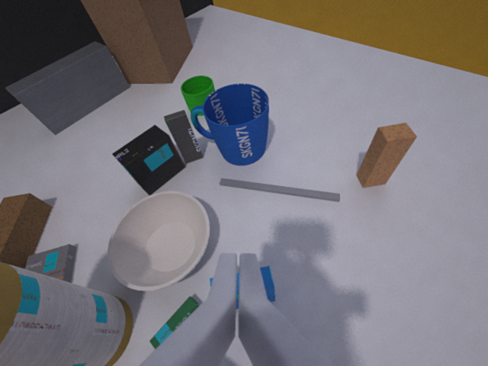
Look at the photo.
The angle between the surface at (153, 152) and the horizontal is 89 deg.
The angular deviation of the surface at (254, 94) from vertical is 2 deg.
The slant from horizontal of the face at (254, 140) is 85 deg.
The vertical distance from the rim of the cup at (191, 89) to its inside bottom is 3.5 centimeters.
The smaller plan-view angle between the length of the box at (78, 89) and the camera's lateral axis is 50 deg.
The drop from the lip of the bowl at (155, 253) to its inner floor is 3.3 centimeters.
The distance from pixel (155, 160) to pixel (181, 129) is 5.3 centimeters.
